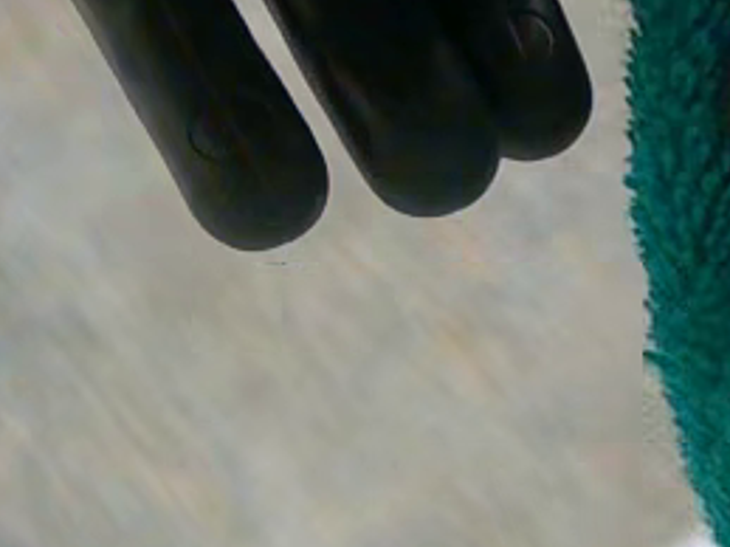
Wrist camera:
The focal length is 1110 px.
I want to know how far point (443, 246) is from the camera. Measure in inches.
22.6
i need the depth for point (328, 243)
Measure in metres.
0.574
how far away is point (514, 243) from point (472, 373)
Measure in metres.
0.072
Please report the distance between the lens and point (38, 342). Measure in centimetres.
58.3
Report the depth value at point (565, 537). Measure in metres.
0.592
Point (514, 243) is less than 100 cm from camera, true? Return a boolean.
true
